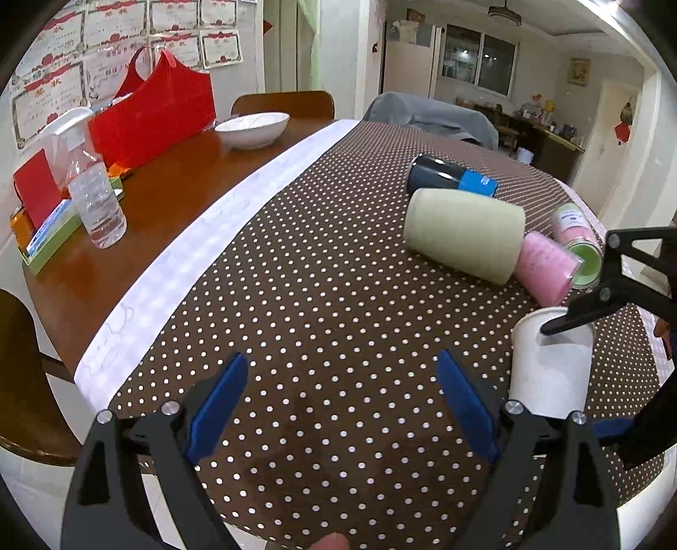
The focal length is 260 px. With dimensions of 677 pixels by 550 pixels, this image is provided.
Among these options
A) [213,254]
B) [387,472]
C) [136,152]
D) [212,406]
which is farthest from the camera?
[136,152]

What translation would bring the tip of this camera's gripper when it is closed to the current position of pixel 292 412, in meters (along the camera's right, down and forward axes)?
(-0.030, 0.046, 0.016)

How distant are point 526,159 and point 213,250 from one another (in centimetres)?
406.7

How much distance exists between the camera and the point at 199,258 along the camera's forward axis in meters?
0.238

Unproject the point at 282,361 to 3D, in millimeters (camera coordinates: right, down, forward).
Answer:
(-41, 54, 171)

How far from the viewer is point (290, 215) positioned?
29.1 cm

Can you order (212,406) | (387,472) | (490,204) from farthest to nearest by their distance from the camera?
(490,204)
(387,472)
(212,406)

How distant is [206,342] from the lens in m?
0.177

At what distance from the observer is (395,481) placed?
11.6cm

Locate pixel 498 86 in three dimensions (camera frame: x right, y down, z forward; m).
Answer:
(2.794, -3.494, 2.966)

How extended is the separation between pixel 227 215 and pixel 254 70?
4.399 feet

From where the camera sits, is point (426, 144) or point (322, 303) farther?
point (426, 144)

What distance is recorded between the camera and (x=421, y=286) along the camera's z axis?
8.83 inches

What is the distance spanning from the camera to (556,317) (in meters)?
0.138

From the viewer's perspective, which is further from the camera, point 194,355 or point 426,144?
point 426,144

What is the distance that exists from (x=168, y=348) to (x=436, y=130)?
0.983 m

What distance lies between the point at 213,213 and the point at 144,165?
46.3 cm

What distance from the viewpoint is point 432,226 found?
0.209m

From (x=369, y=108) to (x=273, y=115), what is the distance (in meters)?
0.484

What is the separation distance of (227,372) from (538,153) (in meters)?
4.239

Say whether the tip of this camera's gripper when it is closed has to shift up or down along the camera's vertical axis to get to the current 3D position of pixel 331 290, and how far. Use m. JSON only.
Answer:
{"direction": "up", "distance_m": 0.029}

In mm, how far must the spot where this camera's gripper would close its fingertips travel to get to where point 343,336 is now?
56

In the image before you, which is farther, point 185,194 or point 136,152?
point 136,152

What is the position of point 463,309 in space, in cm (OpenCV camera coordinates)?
(10.5, 2.3, 20.5)

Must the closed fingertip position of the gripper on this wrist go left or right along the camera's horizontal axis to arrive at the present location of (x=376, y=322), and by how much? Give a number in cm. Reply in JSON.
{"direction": "right", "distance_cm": 2.8}

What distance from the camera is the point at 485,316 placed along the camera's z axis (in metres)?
0.201

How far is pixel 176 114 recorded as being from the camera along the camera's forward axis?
530 millimetres
